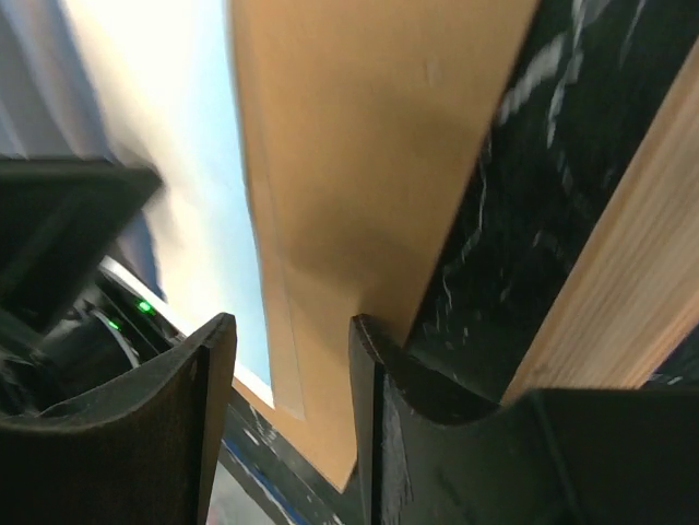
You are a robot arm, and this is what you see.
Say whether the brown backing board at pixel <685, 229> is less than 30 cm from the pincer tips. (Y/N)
Y

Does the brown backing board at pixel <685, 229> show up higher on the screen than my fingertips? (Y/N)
Y

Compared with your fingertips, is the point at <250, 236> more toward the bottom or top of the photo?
top

